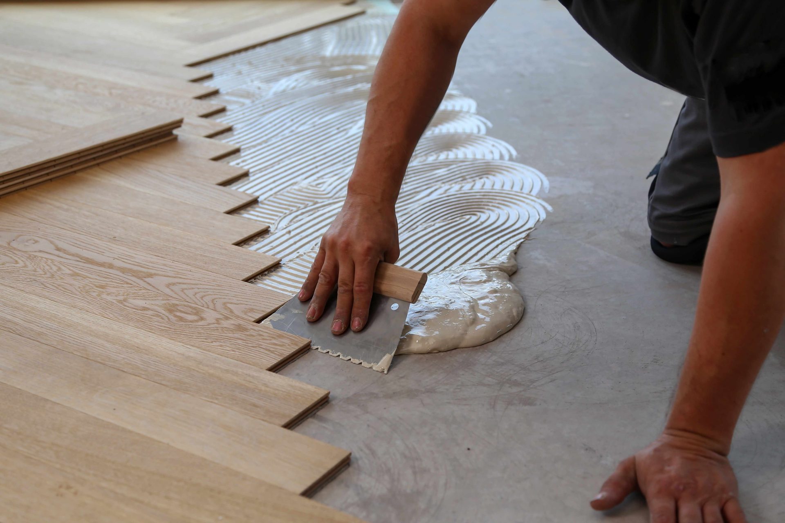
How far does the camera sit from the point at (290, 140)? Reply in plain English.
The point at (290, 140) sits 2.16 m from the camera.
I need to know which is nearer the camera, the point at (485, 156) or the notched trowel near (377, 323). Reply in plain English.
Of the point at (485, 156) and the notched trowel near (377, 323), the one in front from the camera's view is the notched trowel near (377, 323).
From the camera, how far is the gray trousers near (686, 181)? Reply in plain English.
As far as I can tell, the gray trousers near (686, 181) are 1.72 m from the camera.
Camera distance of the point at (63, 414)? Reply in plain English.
The point at (63, 414) is at a depth of 1.34 m.
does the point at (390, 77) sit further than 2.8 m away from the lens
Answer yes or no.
No.
